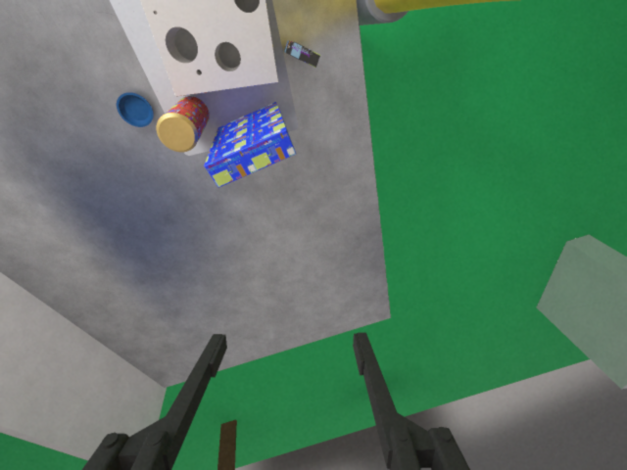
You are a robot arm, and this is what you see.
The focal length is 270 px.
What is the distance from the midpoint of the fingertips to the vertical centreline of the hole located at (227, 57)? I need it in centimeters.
11.9
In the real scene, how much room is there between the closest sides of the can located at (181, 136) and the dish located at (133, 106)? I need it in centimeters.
3.6
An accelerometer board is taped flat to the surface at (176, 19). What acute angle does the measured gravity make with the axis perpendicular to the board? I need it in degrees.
0
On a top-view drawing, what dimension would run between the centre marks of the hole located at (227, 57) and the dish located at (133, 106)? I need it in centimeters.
18.3
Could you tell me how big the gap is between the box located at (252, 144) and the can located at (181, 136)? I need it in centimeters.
1.9
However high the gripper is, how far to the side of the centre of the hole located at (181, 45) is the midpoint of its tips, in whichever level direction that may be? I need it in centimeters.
16.1
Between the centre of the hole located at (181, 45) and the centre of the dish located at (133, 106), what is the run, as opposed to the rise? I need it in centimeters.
14.0
